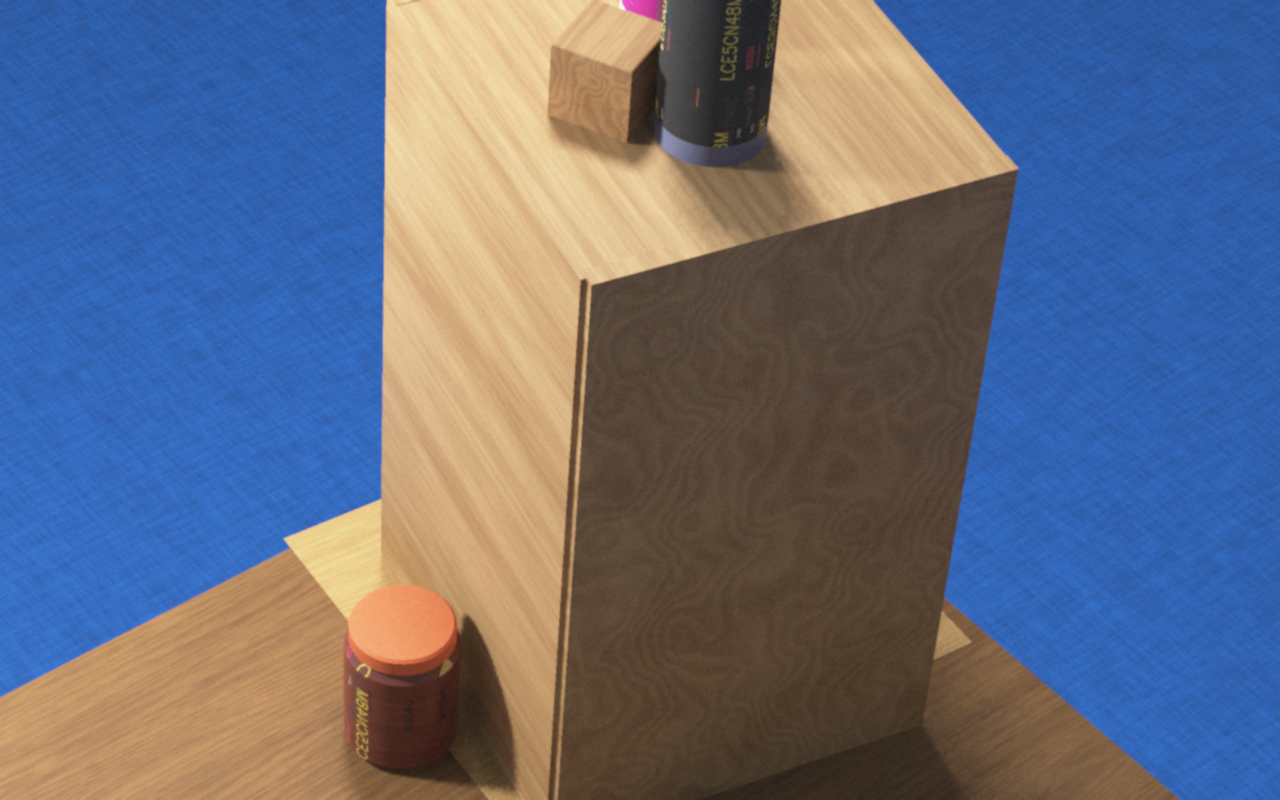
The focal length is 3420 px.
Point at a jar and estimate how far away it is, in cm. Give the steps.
Position in the image: (401, 677)
Endpoints: (402, 585), (402, 768)
Span in pixels = 768 - 585 = 183 px
Actual span: about 12.5 cm
Distance = focal length * actual span / span in pixels = 3420 * 12.5 / 183 = 233.6 cm
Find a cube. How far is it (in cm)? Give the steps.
Position in the image: (605, 70)
Endpoints: (551, 50), (656, 87)
Span in pixels = sqrt((656 - 551)^2 + (87 - 50)^2) = 111 px
Actual span: about 6.7 cm
Distance = focal length * actual span / span in pixels = 3420 * 6.7 / 111 = 206.4 cm
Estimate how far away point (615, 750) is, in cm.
221.9
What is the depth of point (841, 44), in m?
2.10
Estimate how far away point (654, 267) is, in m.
1.94
